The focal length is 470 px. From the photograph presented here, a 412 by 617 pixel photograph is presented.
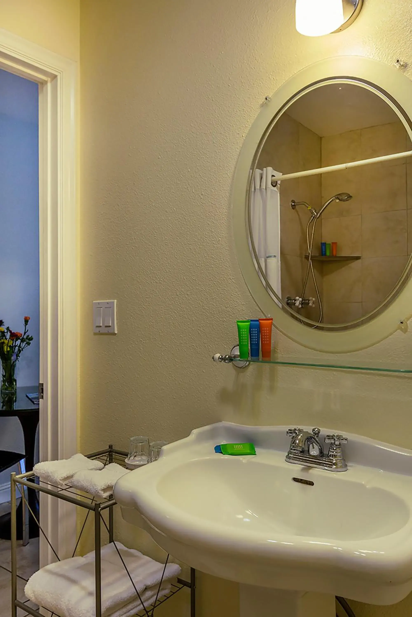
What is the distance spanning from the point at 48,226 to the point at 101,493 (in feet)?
3.30

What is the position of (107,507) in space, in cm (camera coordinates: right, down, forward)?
(-24, 48, 113)

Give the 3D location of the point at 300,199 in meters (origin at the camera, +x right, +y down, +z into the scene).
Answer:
(0.23, -0.27, 1.16)

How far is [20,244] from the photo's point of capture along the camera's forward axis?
2.97 m

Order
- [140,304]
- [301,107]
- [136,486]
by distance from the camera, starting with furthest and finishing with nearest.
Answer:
[140,304], [301,107], [136,486]

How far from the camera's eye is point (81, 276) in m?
1.75

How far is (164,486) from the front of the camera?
37.9 inches

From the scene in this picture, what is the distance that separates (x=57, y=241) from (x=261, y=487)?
3.71ft

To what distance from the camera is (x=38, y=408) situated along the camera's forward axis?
92.6 inches

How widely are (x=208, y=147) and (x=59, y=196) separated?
640 millimetres

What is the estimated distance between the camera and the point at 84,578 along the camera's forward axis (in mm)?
1220

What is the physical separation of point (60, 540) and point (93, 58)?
1.74 meters

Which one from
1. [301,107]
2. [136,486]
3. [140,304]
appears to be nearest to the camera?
[136,486]

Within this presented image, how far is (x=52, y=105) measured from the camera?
172cm

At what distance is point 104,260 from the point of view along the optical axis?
65.6 inches

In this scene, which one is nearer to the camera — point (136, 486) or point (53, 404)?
point (136, 486)

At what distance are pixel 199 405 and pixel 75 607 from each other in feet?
1.89

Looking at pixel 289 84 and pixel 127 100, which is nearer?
pixel 289 84

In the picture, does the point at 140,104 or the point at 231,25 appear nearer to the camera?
the point at 231,25

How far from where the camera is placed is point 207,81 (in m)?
1.38

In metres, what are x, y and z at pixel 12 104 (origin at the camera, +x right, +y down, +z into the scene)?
(-1.19, -1.25, 2.89)

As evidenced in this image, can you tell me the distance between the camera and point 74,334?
1.73 m

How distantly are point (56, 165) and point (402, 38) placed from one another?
1190 mm
